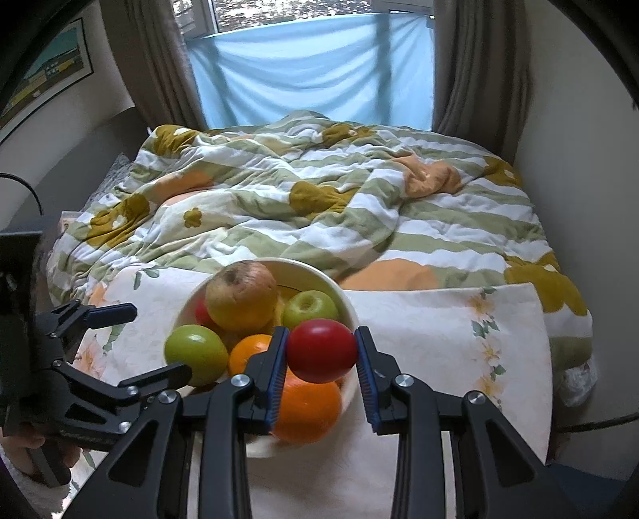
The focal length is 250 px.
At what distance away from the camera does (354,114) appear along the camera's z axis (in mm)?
1117

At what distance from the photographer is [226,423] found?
0.178 ft

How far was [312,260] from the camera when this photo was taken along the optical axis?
1.536 feet

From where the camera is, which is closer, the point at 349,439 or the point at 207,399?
the point at 207,399

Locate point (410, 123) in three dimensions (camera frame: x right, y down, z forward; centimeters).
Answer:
(49.6, -81.8, 110.1)

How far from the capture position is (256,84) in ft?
3.414

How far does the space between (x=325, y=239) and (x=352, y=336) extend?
15.55 inches

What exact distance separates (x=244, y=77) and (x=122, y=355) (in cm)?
144.0

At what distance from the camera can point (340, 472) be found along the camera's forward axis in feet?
0.527

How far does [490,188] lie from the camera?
2.032ft

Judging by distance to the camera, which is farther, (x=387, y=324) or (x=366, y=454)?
(x=387, y=324)

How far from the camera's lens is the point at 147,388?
10.3cm

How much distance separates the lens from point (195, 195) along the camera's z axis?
2.230ft

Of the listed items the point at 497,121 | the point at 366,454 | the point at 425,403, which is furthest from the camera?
the point at 497,121

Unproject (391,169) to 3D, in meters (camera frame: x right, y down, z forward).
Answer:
(0.201, -0.290, 0.627)

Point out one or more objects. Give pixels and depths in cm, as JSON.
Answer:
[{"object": "white bowl", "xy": [344, 299], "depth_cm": 22.3}, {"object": "rumpled green-striped quilt", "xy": [320, 199], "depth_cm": 59.6}, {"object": "large green apple", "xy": [196, 353], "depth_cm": 16.3}, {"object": "white floral cloth", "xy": [459, 339], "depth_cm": 21.9}, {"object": "red tomato", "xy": [322, 349], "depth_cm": 10.0}]

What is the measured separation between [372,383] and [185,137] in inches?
42.00

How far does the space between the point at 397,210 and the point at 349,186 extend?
165 millimetres
